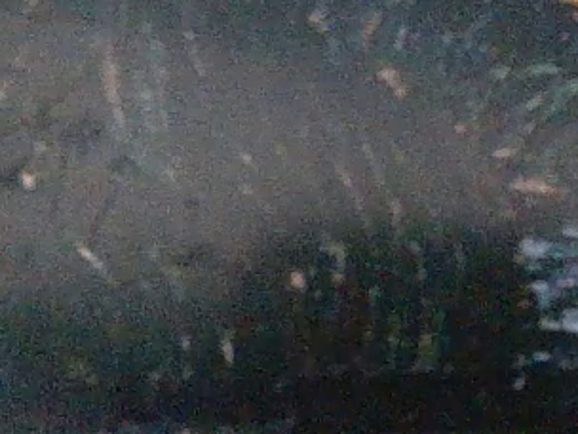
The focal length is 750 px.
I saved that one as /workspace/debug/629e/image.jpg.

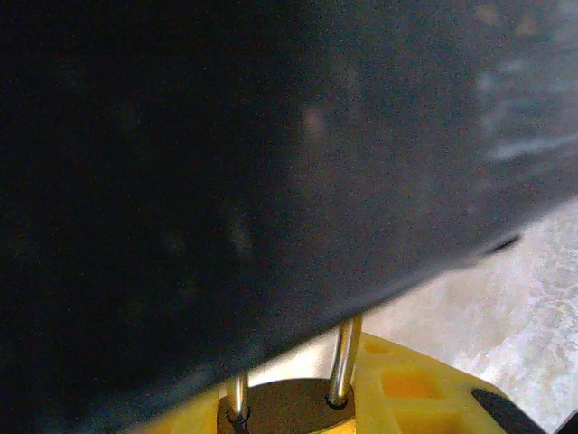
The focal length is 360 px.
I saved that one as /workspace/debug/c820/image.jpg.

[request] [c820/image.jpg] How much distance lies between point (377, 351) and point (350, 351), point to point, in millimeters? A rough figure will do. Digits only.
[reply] 7
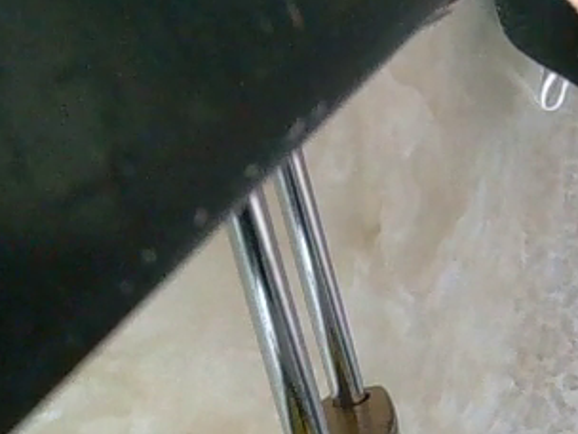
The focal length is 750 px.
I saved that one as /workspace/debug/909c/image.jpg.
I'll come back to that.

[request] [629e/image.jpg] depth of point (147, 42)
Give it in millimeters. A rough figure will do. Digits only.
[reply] 41
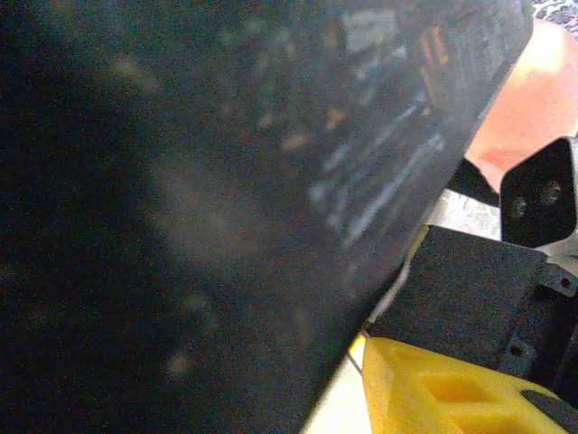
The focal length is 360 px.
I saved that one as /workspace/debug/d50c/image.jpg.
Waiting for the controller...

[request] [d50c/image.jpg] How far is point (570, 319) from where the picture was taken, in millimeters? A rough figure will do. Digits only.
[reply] 100
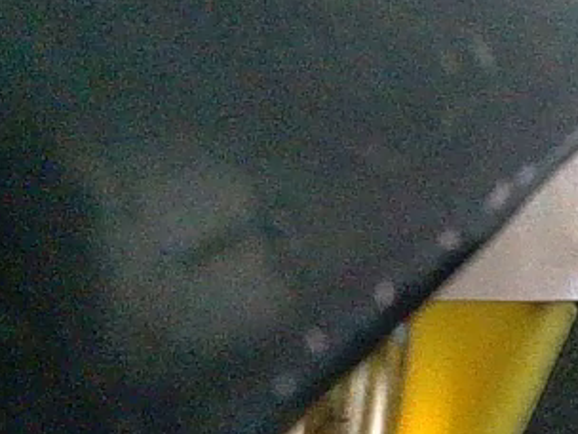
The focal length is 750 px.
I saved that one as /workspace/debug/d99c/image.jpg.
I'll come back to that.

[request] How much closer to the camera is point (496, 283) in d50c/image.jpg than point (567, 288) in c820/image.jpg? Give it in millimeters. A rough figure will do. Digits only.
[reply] 217
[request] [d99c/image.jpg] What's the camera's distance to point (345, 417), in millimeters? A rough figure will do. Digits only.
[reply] 73
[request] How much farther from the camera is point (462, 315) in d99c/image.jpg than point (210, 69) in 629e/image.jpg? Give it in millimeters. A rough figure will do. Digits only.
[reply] 69
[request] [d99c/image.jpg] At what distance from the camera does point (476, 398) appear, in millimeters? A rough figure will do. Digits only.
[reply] 102
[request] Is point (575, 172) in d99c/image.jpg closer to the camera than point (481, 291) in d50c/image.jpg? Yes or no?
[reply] No
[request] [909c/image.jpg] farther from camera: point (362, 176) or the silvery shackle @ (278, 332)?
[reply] point (362, 176)
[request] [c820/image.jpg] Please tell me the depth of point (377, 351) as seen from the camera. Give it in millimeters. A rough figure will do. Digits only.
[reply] 80
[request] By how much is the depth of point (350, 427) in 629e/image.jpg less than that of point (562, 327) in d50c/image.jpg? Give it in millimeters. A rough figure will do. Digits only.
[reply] 62
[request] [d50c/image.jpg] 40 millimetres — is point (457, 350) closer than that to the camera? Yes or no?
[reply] No
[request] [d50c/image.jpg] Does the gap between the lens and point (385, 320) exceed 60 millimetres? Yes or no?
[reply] Yes
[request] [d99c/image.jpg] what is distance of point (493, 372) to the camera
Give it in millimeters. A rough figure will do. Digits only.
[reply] 102
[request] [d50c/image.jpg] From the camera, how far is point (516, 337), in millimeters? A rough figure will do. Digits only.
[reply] 96
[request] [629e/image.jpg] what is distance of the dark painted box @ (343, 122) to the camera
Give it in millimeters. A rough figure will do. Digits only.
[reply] 39
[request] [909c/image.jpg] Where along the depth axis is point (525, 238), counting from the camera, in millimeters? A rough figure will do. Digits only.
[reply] 339
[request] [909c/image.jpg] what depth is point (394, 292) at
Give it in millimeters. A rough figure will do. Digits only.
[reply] 233
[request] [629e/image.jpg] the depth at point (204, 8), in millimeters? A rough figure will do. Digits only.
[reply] 41
